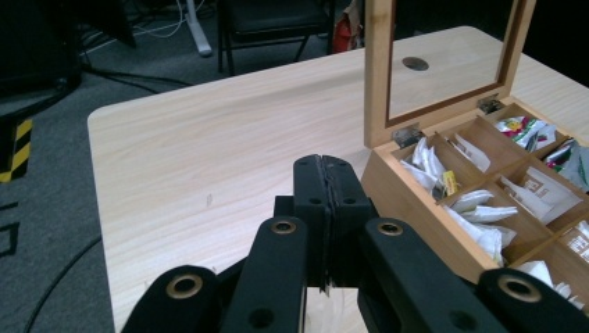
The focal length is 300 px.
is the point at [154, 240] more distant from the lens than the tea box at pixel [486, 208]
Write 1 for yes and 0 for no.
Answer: 1
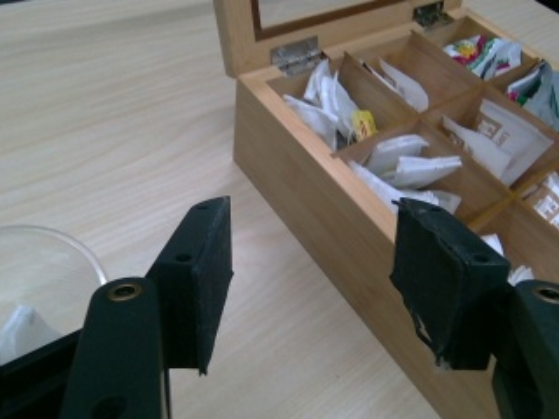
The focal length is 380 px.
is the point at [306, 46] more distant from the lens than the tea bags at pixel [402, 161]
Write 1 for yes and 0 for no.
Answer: 1
